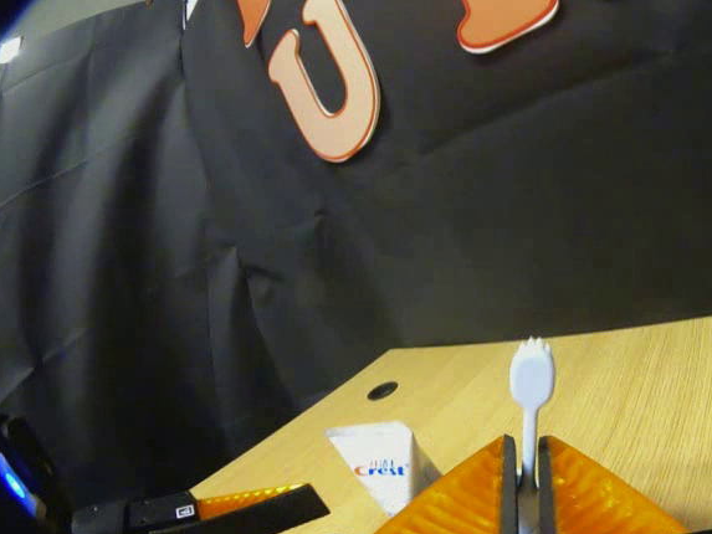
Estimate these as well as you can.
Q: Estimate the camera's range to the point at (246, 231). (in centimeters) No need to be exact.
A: 80
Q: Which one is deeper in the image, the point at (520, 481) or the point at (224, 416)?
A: point at (224, 416)
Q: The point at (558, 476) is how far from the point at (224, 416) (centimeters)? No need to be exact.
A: 104
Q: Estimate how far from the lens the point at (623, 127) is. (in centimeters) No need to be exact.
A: 28
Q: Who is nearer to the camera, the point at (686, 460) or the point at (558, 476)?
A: point at (558, 476)
